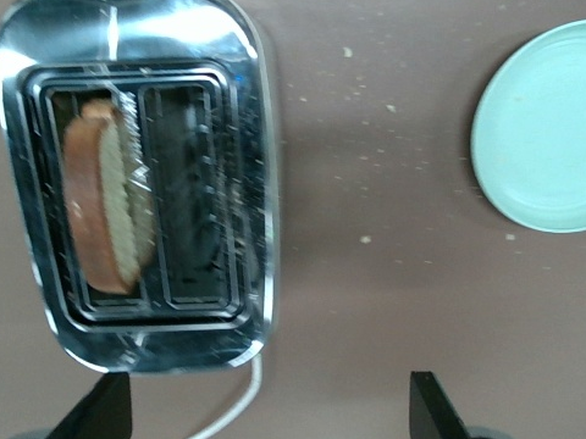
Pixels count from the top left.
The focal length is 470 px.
The z-distance from the camera to the surface at (286, 148) is 0.457m.
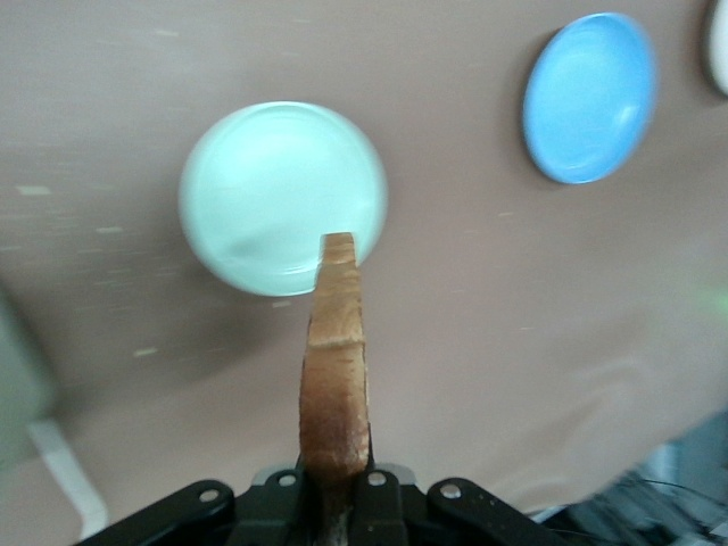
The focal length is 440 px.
The z-distance from the camera to the surface at (367, 330) is 0.564m.
